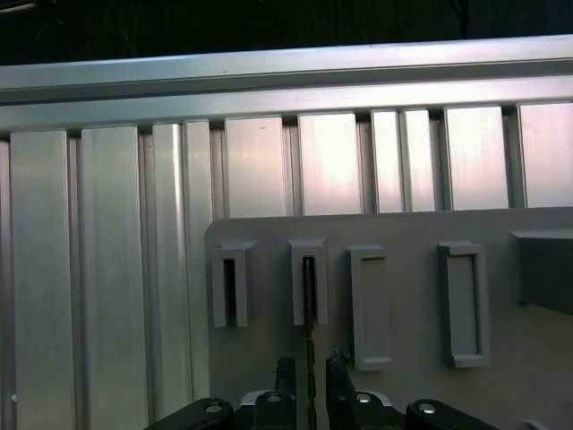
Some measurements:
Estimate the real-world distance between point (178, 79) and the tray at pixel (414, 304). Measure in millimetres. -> 173 millimetres
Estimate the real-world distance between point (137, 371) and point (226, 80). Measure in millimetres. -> 163 millimetres
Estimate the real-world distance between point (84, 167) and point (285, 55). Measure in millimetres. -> 125 millimetres
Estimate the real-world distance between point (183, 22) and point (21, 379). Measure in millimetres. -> 1052 millimetres
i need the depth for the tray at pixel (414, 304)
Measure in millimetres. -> 181 millimetres
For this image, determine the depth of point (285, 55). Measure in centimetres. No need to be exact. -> 19 centimetres
